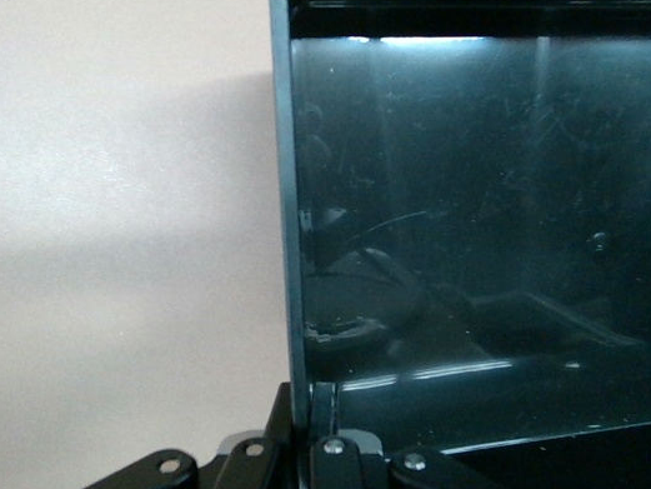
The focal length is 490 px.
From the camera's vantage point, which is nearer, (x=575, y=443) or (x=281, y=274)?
(x=575, y=443)

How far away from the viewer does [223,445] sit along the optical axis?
0.12 meters

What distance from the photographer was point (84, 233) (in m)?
0.30

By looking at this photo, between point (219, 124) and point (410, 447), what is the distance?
204mm

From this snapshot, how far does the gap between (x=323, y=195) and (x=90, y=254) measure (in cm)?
17.6

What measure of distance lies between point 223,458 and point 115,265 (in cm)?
20.8

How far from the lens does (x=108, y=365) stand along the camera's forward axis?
0.31m

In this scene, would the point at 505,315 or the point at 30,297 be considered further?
the point at 30,297

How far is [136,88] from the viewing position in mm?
284

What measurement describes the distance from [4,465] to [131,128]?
232 millimetres

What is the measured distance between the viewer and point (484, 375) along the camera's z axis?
0.724ft

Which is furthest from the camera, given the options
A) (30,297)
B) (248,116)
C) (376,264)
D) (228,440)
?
(30,297)

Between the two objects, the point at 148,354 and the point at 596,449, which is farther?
the point at 148,354

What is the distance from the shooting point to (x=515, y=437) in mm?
227

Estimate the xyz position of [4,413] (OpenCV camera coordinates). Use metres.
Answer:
(-0.204, 0.107, 0.313)

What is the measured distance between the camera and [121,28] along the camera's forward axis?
280mm

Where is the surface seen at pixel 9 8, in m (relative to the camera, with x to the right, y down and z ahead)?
(-0.183, -0.137, 0.280)

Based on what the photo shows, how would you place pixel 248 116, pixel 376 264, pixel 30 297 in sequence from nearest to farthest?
pixel 376 264, pixel 248 116, pixel 30 297

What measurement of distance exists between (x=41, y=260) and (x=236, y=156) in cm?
13.7

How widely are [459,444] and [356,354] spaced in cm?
7.0

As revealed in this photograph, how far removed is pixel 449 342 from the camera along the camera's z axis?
216 mm

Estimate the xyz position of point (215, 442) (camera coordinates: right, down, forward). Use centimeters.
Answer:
(-6.9, 12.4, 30.7)

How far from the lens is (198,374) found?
303 mm
